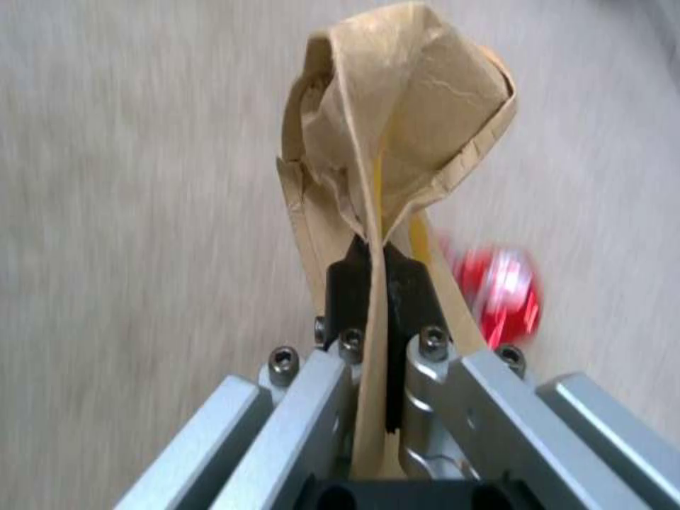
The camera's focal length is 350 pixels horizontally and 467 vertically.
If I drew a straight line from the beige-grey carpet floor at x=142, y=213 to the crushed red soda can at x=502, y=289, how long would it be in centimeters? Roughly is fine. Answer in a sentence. The crushed red soda can at x=502, y=289 lies at a distance from the beige-grey carpet floor at x=142, y=213 of about 25 cm.
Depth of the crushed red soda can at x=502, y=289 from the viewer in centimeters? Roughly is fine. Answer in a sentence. The distance from the camera to the crushed red soda can at x=502, y=289 is 26 cm.
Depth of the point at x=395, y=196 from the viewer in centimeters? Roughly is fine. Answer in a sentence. From the viewpoint of this photo, the point at x=395, y=196 is 14 cm away.
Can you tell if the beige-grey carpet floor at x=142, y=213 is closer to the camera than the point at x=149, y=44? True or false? True
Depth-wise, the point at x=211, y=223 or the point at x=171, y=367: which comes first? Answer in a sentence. When the point at x=211, y=223 and the point at x=171, y=367 are compared by distance to the camera, the closer is the point at x=171, y=367.
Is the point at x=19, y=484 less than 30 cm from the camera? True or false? True
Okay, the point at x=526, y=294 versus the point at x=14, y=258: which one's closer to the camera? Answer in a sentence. The point at x=526, y=294 and the point at x=14, y=258 differ in depth, and the closer of them is the point at x=14, y=258.
